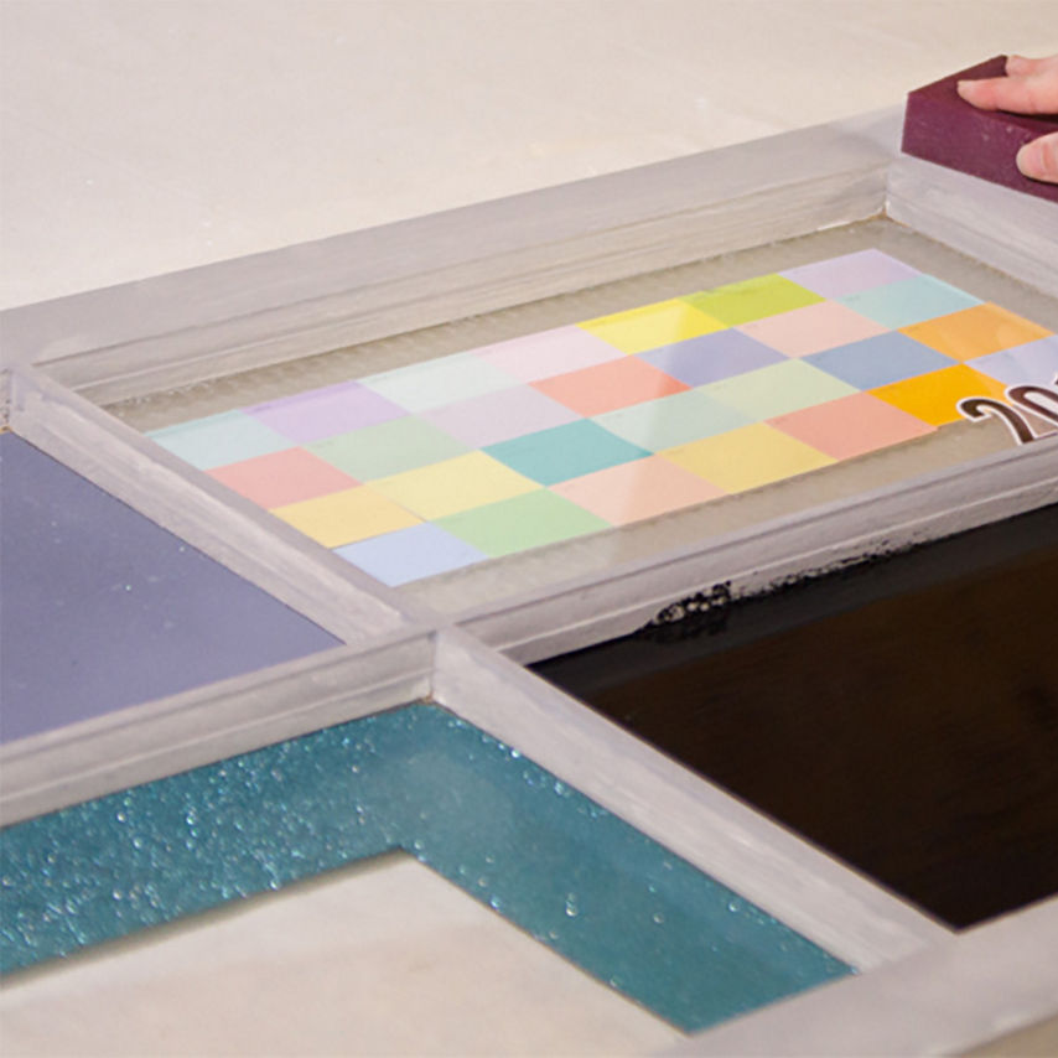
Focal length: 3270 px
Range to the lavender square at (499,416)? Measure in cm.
135
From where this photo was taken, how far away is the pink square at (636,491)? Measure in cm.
130
